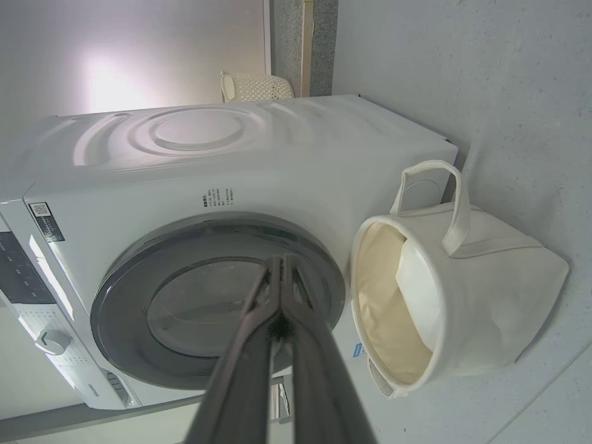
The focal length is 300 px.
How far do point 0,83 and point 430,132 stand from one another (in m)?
1.393

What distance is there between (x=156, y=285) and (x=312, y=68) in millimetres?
844

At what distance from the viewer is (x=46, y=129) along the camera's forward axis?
1.894ft

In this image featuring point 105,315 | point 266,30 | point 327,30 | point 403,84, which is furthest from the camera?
point 266,30

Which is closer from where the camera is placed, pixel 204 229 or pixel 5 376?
pixel 204 229

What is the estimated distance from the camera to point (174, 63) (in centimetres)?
114.3

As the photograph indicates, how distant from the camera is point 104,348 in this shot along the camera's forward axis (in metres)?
0.521

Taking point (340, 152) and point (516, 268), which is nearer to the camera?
point (516, 268)

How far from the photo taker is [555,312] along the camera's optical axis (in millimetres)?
456

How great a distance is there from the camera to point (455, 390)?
2.282 ft

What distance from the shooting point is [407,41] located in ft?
2.287

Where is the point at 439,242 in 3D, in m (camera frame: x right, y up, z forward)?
(0.187, -0.028, 0.407)

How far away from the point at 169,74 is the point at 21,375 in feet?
6.319

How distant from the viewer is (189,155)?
466 mm

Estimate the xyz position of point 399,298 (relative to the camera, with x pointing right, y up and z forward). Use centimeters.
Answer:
(22.0, -16.6, 66.6)

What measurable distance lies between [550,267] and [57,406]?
2.677 metres

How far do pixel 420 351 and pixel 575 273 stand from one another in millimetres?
278

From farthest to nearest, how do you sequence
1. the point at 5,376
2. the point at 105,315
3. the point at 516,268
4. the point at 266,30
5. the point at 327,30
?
the point at 5,376 → the point at 266,30 → the point at 327,30 → the point at 105,315 → the point at 516,268

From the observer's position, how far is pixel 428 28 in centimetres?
63.4

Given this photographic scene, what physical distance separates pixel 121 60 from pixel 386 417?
159.3cm

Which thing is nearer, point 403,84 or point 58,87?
point 403,84

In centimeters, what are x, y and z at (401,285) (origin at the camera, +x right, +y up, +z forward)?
(21.6, -13.3, 64.5)

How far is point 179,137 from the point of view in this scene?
53.4 centimetres
